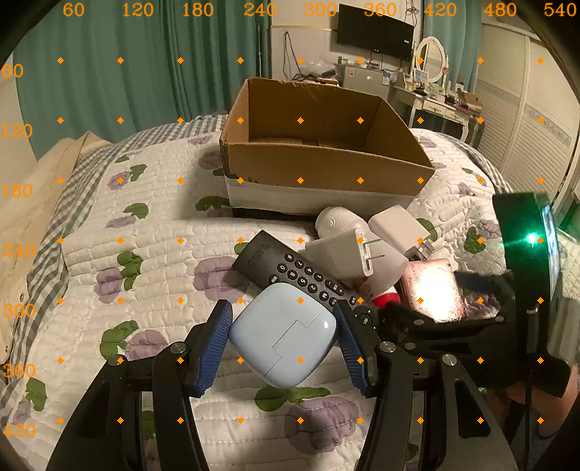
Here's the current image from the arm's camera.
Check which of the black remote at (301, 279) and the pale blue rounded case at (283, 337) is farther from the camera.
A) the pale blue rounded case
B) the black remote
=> B
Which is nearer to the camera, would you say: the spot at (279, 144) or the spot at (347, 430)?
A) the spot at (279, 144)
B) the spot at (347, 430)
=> B
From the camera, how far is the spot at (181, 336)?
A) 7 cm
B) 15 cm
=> B
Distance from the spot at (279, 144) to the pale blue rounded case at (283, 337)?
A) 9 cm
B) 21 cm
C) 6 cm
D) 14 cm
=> D
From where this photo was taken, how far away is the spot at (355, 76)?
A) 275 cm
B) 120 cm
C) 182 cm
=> B
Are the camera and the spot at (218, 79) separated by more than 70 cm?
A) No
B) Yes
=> B
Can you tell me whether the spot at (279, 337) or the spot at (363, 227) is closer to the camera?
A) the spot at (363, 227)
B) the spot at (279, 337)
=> B
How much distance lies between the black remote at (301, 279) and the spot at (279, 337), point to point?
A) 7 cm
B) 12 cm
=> A
